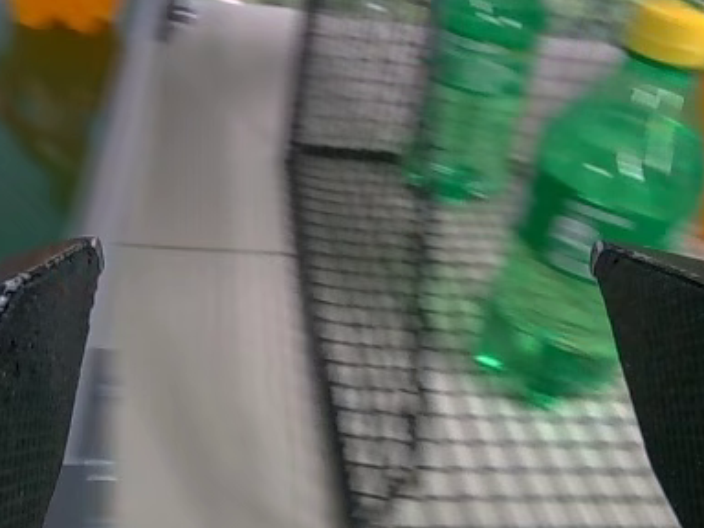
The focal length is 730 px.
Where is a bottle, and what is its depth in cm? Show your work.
Location: (624, 176)
Opposite edges: (535, 176), (683, 225)
Size in the image = √((683 - 535)² + (225 - 176)²) = 156 px
Physical size ≈ 5.0 cm
Distance = focal length × physical size / size in the image = 730 × 5.0 / 156 = 23.4 cm
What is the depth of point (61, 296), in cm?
8.6
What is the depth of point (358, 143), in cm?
44.9
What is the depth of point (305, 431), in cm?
25.4
